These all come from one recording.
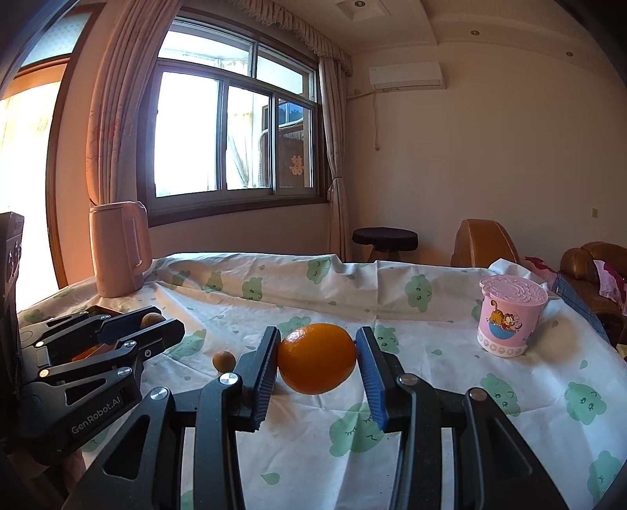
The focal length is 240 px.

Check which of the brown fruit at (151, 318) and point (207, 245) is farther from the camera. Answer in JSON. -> {"estimate": "point (207, 245)"}
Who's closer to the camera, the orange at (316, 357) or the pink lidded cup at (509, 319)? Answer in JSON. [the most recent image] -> {"estimate": "orange"}
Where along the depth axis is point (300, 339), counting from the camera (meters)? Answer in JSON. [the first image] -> {"estimate_m": 0.106}
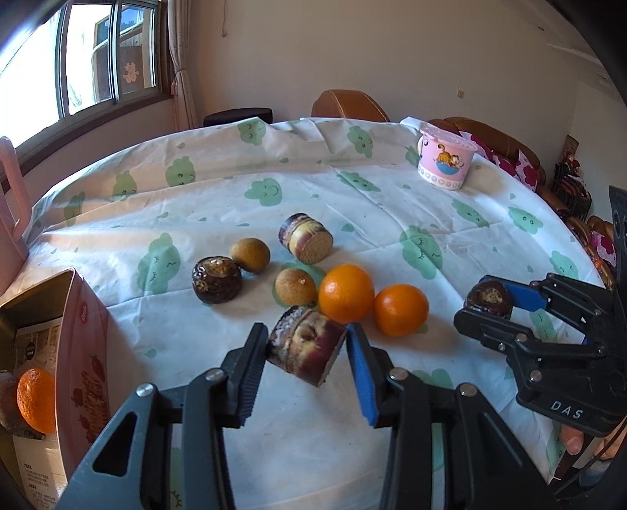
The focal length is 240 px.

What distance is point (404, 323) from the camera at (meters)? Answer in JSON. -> {"estimate_m": 0.131}
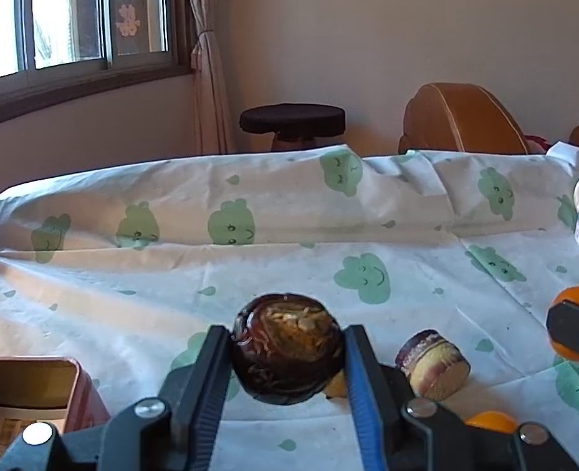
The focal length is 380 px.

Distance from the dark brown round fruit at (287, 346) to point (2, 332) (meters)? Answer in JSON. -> {"estimate_m": 0.254}
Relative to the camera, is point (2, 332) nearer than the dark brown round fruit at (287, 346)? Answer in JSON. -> {"estimate": false}
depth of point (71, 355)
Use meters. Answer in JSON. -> {"estimate_m": 0.215}
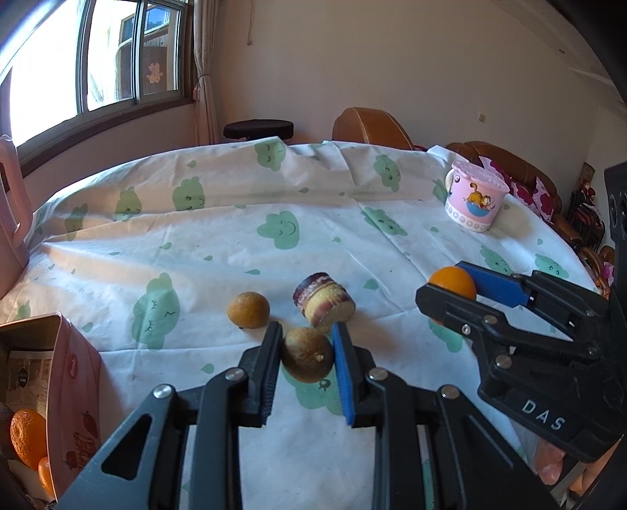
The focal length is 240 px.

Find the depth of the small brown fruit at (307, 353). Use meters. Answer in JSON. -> {"estimate_m": 0.099}
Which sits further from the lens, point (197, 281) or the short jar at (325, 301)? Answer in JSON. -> {"estimate": "point (197, 281)"}
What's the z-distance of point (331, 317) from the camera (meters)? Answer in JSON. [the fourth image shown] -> {"estimate_m": 0.149}
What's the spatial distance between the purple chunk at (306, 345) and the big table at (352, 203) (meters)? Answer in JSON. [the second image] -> {"estimate_m": 0.189}
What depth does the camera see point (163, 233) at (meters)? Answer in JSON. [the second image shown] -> {"estimate_m": 0.205}
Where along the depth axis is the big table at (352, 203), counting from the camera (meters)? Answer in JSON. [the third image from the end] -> {"estimate_m": 0.249}
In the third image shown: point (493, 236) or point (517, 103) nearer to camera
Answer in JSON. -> {"estimate": "point (493, 236)"}
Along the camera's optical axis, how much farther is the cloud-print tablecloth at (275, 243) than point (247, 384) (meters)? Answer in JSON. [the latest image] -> {"estimate_m": 0.156}
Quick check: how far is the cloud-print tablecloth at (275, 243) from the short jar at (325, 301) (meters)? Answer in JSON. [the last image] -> {"estimate_m": 0.104}
